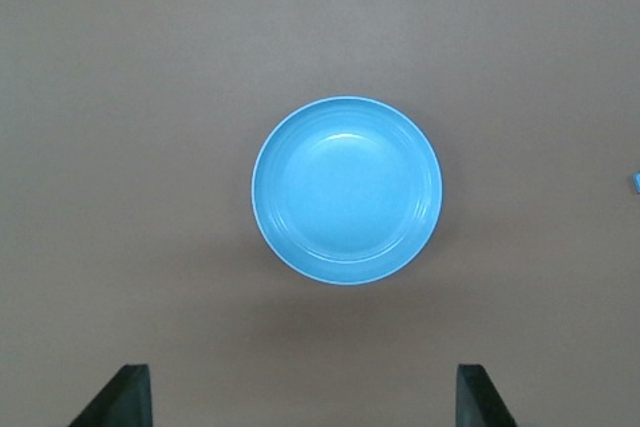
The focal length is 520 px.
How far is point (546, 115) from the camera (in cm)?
55.1
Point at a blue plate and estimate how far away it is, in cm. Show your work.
Pixel: (347, 173)
Endpoints: (252, 190), (441, 190)
Apparent span = 441 - 252 = 189 px
Real span ~ 19.5 cm
Distance = focal length * real span / apparent span = 520 * 19.5 / 189 = 53.7 cm
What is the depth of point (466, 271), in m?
0.57
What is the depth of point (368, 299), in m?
0.57
